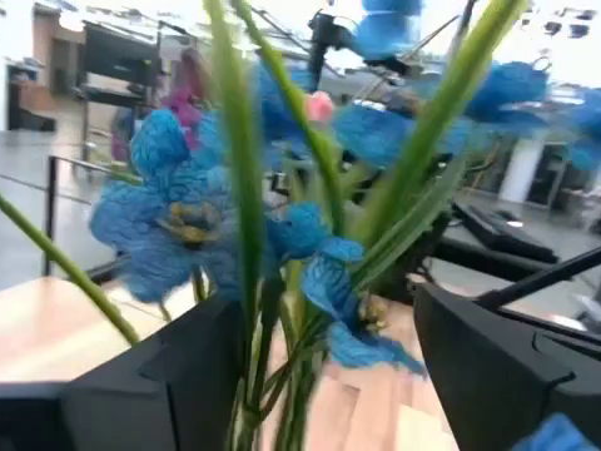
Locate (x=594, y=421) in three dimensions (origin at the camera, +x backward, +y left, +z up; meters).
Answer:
(-0.051, -0.037, -0.025)

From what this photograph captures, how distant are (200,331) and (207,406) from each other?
14 millimetres

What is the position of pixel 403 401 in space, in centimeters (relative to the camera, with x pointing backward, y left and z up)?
(-44.1, -11.3, -19.2)

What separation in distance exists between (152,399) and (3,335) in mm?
393

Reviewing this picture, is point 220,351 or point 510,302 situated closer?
point 220,351

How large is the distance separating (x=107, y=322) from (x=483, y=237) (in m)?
0.841

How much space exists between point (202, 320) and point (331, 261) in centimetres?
3.6

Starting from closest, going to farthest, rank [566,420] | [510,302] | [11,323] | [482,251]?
[566,420] < [11,323] < [510,302] < [482,251]

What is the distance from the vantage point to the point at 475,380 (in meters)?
0.077

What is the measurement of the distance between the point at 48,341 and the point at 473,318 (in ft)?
1.289

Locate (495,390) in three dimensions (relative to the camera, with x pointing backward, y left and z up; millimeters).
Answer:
(-71, -34, -29)

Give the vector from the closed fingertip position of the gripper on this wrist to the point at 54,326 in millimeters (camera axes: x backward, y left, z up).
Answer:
(-273, 245, -77)

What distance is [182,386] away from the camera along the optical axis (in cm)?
6.1

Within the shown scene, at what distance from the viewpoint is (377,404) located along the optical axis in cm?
42.9

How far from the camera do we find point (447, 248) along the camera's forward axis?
951 mm

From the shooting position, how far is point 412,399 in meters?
0.446

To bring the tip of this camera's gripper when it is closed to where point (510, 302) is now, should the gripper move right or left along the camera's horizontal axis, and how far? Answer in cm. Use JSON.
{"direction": "right", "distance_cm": 33.8}

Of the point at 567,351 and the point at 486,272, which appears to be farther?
the point at 486,272

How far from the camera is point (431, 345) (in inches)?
3.75

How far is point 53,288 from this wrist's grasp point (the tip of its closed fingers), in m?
0.444

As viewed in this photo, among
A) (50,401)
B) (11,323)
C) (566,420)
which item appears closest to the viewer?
(50,401)

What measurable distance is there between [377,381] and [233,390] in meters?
0.414

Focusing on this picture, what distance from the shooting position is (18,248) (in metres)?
2.355

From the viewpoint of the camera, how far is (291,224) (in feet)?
0.326

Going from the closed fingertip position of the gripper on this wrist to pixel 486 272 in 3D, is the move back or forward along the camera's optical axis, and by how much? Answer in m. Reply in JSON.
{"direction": "forward", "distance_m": 0.805}

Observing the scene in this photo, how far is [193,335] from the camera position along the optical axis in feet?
0.241

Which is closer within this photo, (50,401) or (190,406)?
(50,401)
